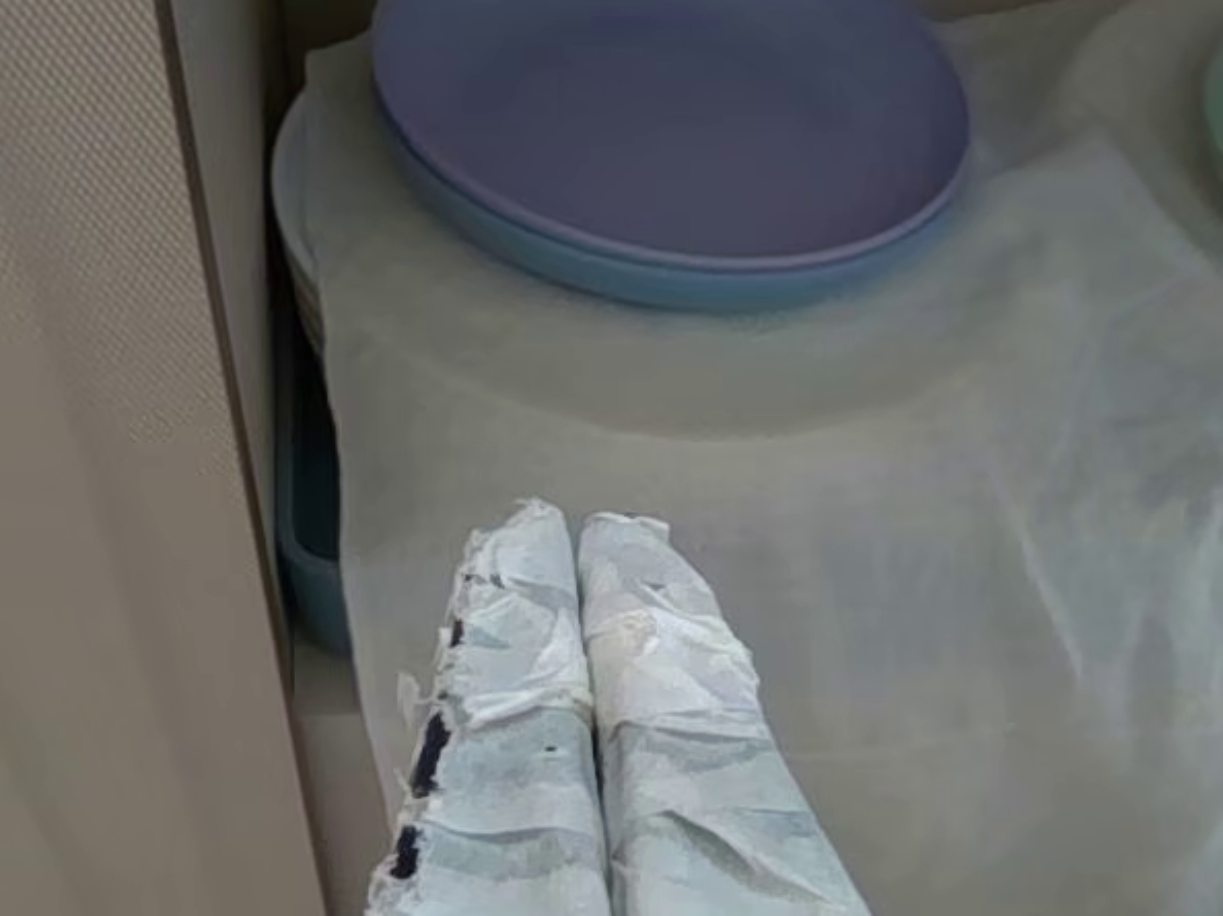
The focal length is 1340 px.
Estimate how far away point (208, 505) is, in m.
0.278
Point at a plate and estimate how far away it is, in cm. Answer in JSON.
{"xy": [666, 85], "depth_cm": 45.6}
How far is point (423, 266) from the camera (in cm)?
38.5
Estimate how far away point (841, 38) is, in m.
0.468
